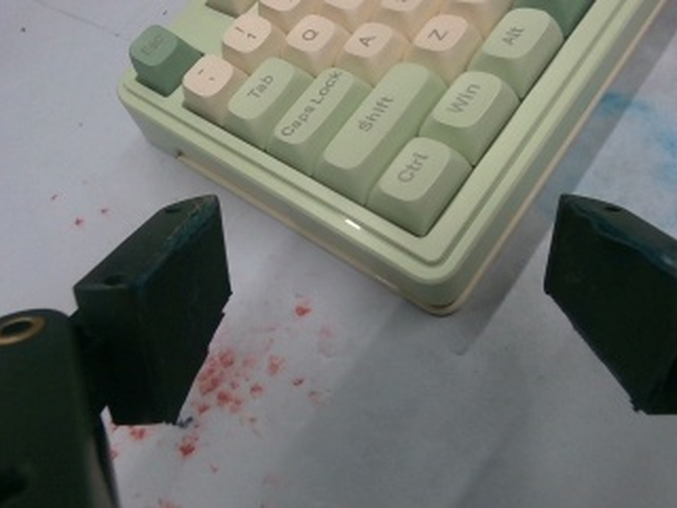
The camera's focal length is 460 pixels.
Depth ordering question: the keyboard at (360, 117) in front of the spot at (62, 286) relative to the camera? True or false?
True.
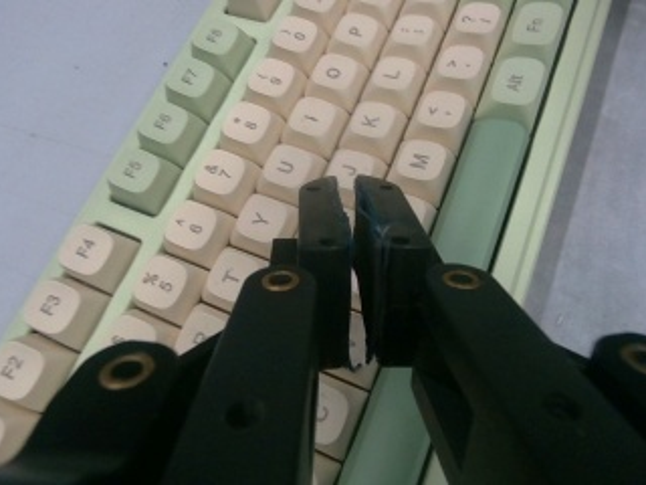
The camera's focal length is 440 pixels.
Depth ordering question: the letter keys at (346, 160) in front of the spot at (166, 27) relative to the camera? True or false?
True.
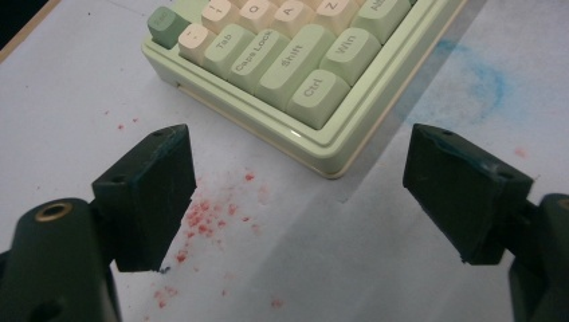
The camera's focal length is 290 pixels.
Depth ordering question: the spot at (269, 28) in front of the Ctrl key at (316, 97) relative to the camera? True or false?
False.
